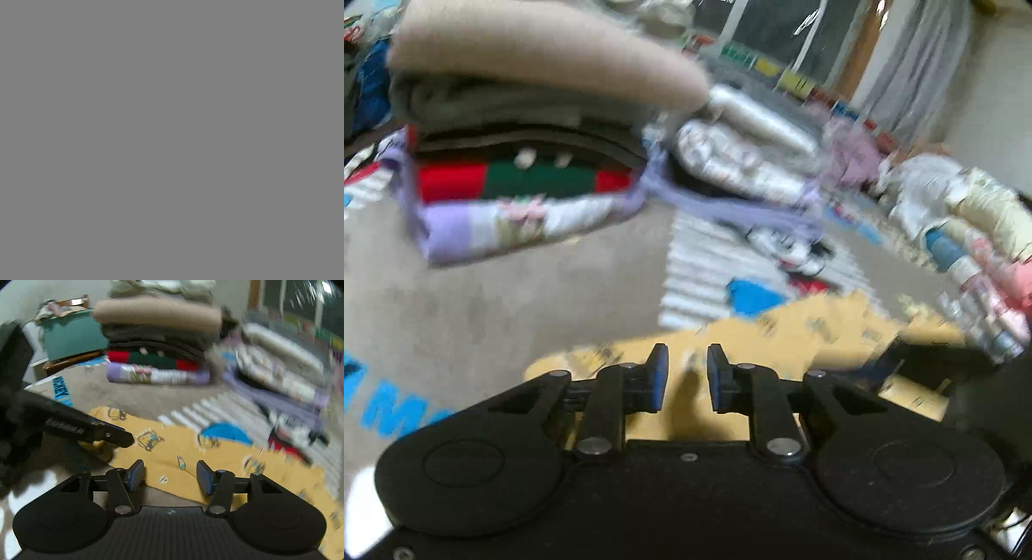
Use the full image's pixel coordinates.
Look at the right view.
The 3D distance between pixel (924, 353) and the grey Mickey Mouse blanket at (525, 293) comes to 26 cm.
A straight line from pixel (621, 397) to pixel (703, 297) would be 18 cm long.
The distance from the camera to pixel (856, 417) is 6 cm.
Depth comparison of the grey Mickey Mouse blanket at (525, 293) and pixel (616, 192): the farther is pixel (616, 192).
The distance between the lens and pixel (447, 397) is 11 cm.
